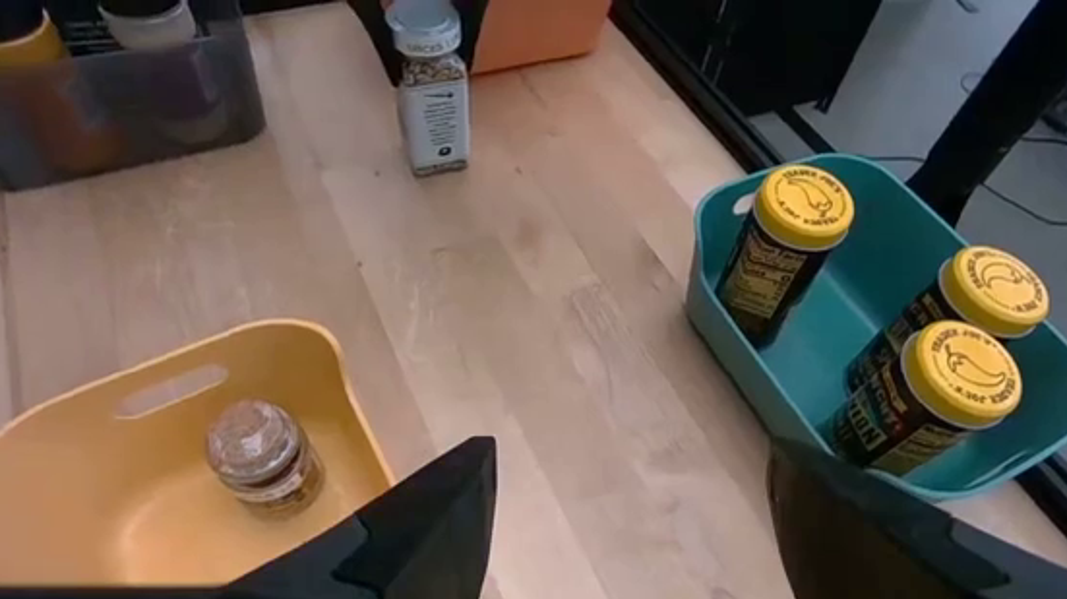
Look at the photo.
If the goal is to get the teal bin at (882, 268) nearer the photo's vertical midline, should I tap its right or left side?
right
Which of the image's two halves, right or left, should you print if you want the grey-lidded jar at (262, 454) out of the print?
right
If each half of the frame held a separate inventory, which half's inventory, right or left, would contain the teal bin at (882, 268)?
right
